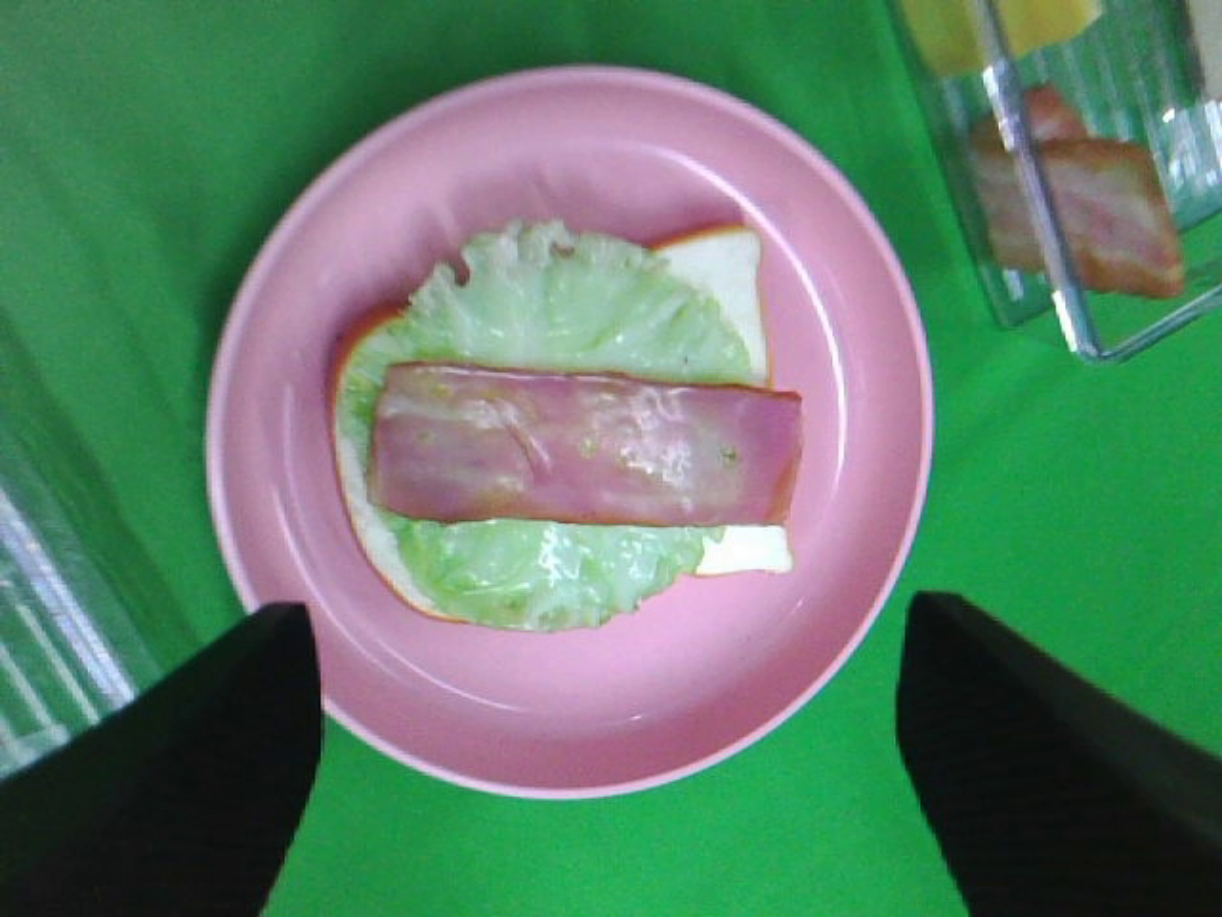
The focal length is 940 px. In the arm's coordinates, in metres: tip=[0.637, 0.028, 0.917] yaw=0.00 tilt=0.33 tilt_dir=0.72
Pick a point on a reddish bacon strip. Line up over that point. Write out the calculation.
Reddish bacon strip: at (472, 444)
Where the gripper would land: (465, 453)
Gap right in the picture ≈ 0.002 m
Gap up in the picture ≈ 0.002 m
Picture right, in the arm's axes = (cos(yaw), sin(yaw)) = (cos(0.00), sin(0.00)) = (1.000, 0.000)
Picture up, in the arm's axes = (-sin(yaw), cos(yaw)) = (0.000, 1.000)
Move = gap right × picture right + gap up × picture up = 0.002 × (1.000, 0.000) + 0.002 × (0.000, 1.000) = (0.002, 0.002) m
New position = tip + move = (0.637, 0.028) + (0.002, 0.002) = (0.639, 0.030) m
Length of the move = √(0.002² + 0.002²) = 0.003 m
Lined up before the move (within 0.02 m)? 0.003 < 0.02, so yes
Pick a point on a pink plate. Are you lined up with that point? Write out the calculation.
Pink plate: at (625, 705)
Where the gripper would land: (465, 453)
Gap right in the picture ≈ 0.054 m
Gap up in the picture ≈ -0.088 m
Picture right, in the arm's axes = (cos(yaw), sin(yaw)) = (cos(0.00), sin(0.00)) = (1.000, 0.000)
Picture up, in the arm's axes = (-sin(yaw), cos(yaw)) = (0.000, 1.000)
Move = gap right × picture right + gap up × picture up = 0.054 × (1.000, 0.000) + (-0.088) × (0.000, 1.000) = (0.054, -0.088) m
New position = tip + move = (0.637, 0.028) + (0.054, -0.088) = (0.691, -0.060) m
Length of the move = √(0.054² + (-0.088)²) = 0.103 m
Lined up (within 0.02 m)? 0.103 ≥ 0.02, so no
